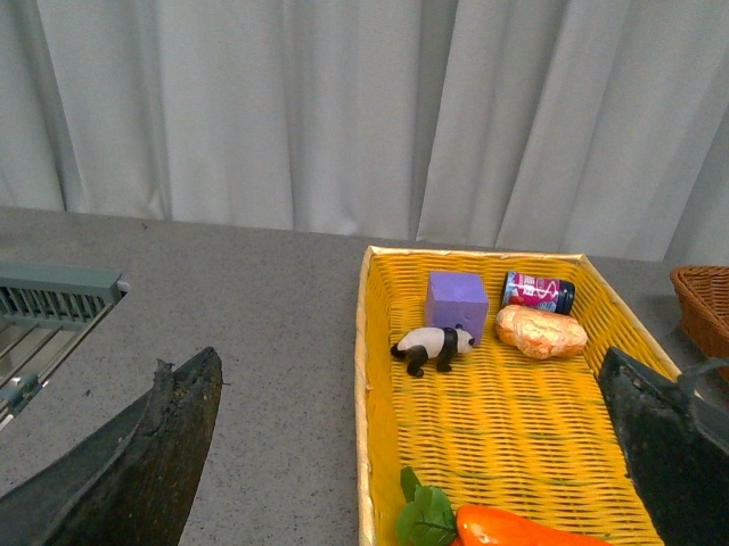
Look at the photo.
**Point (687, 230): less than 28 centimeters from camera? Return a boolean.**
false

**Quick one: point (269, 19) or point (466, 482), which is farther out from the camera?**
point (269, 19)

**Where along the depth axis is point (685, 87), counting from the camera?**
approx. 57.9 centimeters

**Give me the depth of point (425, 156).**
approx. 66.1 centimeters

